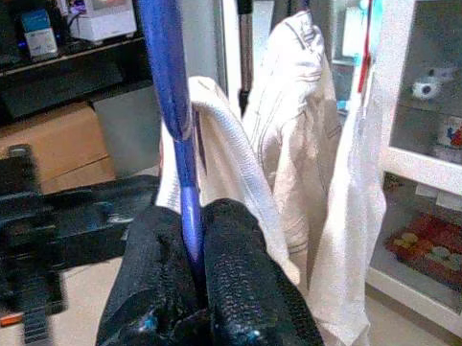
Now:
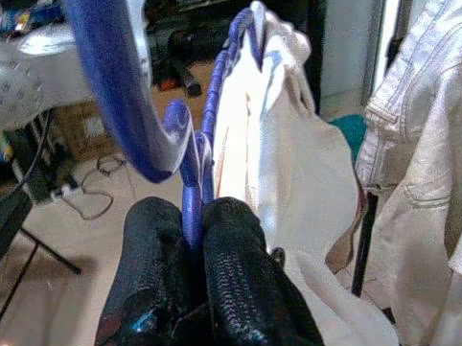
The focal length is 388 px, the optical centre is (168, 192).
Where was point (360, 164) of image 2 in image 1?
hidden
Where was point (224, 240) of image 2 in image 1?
on the gripper
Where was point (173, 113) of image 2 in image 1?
moved
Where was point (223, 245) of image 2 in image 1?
on the gripper
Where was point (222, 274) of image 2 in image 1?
on the gripper
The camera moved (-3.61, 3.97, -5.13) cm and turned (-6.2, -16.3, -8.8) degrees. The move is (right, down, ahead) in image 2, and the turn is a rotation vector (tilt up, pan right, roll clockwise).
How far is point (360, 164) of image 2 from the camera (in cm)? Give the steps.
In image 1: hidden, so can't triangulate
Estimated depth ≈ 60.1 cm
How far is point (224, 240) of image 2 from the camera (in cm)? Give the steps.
In image 1: it moves with the camera, so can't triangulate
Estimated depth ≈ 7.2 cm
